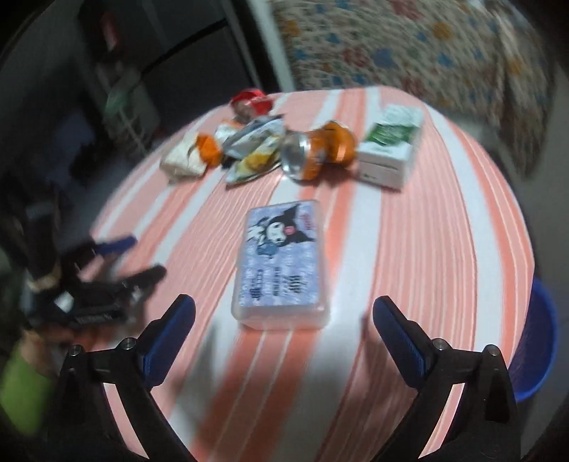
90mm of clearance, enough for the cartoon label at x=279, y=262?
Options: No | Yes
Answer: Yes
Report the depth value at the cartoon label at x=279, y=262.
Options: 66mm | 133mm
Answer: 133mm
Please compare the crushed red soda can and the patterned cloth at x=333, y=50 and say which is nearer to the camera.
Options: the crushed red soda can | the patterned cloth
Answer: the crushed red soda can
